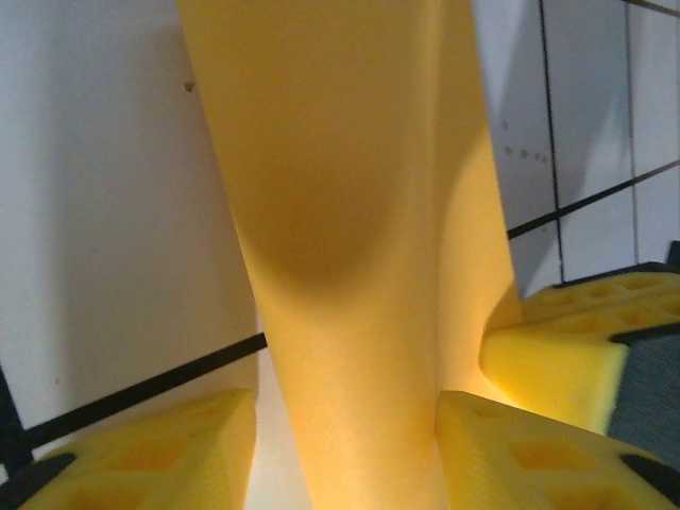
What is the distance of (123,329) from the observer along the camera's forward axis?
0.08m

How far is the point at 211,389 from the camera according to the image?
9.1 centimetres

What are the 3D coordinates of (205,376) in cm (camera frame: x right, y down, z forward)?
(-2.8, 2.6, 9.0)

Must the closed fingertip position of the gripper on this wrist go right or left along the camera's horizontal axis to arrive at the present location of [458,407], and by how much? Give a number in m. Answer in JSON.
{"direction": "right", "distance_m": 0.022}

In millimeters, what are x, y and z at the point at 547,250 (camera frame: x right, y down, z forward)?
(92, -3, 183)

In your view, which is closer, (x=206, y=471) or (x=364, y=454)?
(x=206, y=471)

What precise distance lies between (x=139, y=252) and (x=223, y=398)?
1.31 inches

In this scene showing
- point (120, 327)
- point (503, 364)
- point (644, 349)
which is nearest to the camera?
point (120, 327)

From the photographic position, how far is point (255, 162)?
80 mm

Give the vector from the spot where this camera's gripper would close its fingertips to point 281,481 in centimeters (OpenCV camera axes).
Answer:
(-1.6, 2.1, 0.9)

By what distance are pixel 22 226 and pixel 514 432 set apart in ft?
0.29

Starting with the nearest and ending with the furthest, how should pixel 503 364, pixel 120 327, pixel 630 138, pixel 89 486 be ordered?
1. pixel 89 486
2. pixel 120 327
3. pixel 503 364
4. pixel 630 138

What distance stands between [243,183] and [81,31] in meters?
0.04

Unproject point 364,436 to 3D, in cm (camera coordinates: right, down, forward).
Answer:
(0.6, 3.9, 9.2)

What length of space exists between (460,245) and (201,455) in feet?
0.28

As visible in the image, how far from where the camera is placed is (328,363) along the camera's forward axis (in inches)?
3.46

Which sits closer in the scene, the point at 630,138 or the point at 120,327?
the point at 120,327

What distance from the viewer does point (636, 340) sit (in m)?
0.10

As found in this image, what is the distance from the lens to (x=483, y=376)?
136 mm

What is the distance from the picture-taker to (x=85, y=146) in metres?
0.07

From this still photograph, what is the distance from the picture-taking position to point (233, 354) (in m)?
0.09

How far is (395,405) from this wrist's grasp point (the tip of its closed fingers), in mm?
12

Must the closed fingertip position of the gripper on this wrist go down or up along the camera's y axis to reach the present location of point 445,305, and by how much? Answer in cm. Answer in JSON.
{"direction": "up", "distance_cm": 2.1}

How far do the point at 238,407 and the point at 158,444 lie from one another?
1.5cm

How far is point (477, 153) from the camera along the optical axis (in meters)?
0.12

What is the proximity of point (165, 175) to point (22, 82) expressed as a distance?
2.6 centimetres
